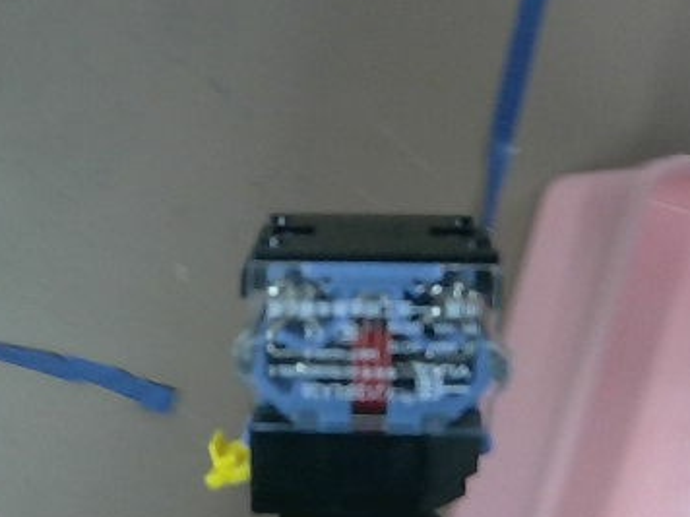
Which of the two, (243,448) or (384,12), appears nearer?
(243,448)

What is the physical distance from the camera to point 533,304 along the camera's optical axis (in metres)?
0.330

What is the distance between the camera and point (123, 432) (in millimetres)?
349

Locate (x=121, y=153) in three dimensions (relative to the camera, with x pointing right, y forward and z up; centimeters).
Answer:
(-8.4, 33.4, 3.9)

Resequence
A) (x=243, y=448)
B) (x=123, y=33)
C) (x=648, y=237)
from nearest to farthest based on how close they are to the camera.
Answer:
(x=243, y=448) → (x=123, y=33) → (x=648, y=237)

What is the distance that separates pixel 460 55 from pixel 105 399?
189 millimetres

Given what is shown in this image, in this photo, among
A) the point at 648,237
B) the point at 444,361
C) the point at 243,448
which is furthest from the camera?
the point at 648,237

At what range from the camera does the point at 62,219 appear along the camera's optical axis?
335mm

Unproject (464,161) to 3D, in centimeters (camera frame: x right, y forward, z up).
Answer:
(4.5, 34.6, 3.7)

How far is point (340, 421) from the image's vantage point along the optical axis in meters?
0.121

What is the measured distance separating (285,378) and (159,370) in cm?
23.7

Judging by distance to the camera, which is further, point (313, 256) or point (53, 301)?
point (53, 301)

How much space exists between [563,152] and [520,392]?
3.64 inches

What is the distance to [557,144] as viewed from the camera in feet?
1.141

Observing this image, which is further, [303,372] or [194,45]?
[194,45]

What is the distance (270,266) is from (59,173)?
23.7 cm

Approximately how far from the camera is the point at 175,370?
1.139 ft

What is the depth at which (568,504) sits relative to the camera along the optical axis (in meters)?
0.367

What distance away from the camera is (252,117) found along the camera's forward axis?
336 millimetres

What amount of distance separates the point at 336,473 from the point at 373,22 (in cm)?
24.2

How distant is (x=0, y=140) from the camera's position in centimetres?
32.9

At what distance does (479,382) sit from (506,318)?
0.235 metres

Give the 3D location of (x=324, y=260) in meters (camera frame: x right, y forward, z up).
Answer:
(-0.003, 0.119, 0.000)
